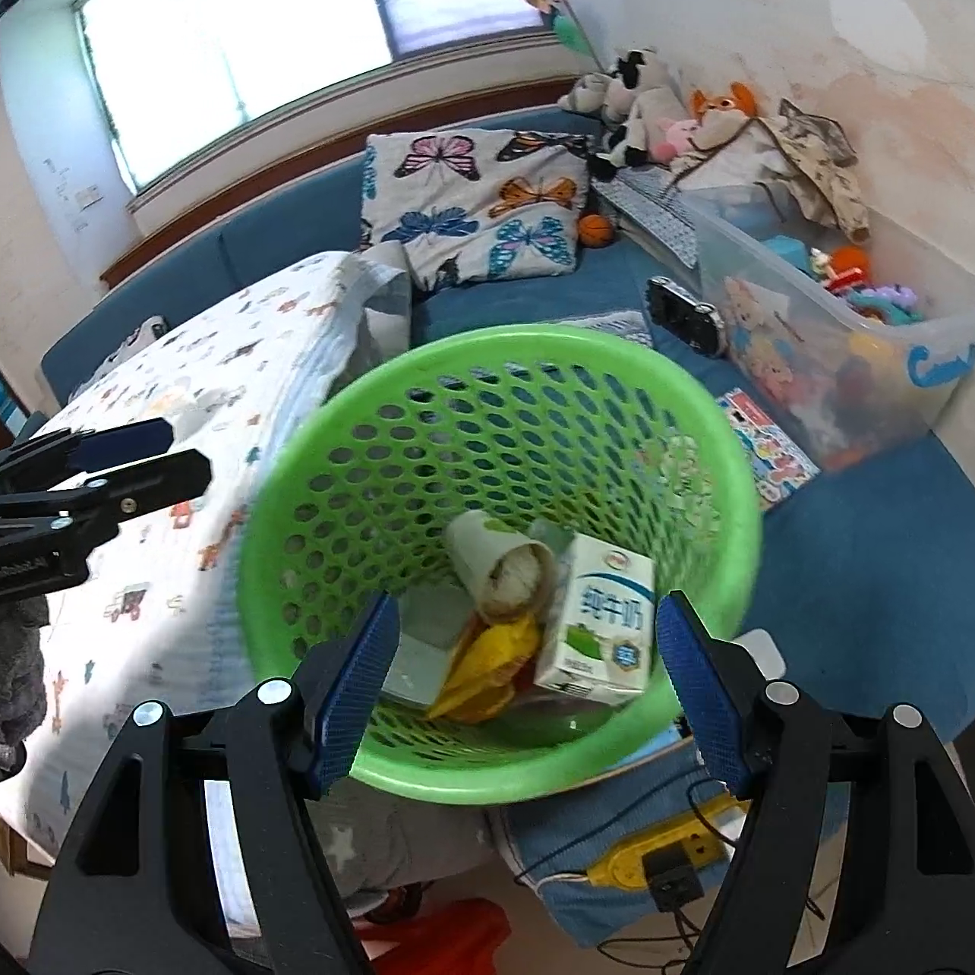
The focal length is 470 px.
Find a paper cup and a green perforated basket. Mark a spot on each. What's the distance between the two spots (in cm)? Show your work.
Paper cup: pixel (483, 548), depth ~ 33.7 cm
Green perforated basket: pixel (588, 431), depth ~ 32.1 cm
Offset in the image plane ~ 11.2 cm
Depth offset = 33.7 - 32.1 = 1.6 cm
Total distance = sqrt(offset in the image plane**2 + depth offset**2) = sqrt(11.2**2 + 1.6**2) = 11.3 cm
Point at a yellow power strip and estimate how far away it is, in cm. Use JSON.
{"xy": [618, 870], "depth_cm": 29.0}
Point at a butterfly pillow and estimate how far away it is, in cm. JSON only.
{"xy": [478, 205], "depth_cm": 99.7}
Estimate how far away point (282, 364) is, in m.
0.356
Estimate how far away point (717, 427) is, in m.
0.213
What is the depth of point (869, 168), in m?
0.457
